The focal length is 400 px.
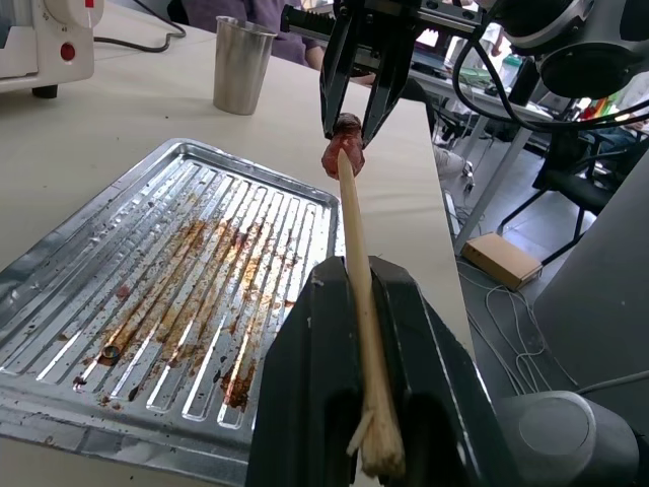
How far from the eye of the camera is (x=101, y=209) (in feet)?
0.721

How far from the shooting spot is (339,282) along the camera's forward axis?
78 mm

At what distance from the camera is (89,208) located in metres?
0.215

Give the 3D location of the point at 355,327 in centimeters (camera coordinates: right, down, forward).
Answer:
(0.6, 1.4, 6.8)

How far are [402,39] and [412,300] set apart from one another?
173 millimetres

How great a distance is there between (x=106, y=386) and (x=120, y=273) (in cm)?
6.3

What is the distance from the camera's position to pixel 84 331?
159 mm

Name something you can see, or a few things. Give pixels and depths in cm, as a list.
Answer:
- skewer (355, 254): 9.2 cm
- cup (241, 65): 42.6 cm

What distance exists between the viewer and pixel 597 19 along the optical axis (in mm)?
277

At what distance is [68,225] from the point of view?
19.9 centimetres

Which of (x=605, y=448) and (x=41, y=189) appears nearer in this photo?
(x=41, y=189)

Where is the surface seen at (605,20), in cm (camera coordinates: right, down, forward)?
(20.0, -15.9, 27.6)

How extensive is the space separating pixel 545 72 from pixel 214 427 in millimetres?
341

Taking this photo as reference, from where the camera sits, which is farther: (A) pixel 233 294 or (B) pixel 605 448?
(B) pixel 605 448

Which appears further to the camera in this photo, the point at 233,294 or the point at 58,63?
the point at 58,63

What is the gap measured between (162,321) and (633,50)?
0.354m

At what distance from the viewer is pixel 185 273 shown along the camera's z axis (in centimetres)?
20.4

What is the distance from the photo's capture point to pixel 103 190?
0.759 feet
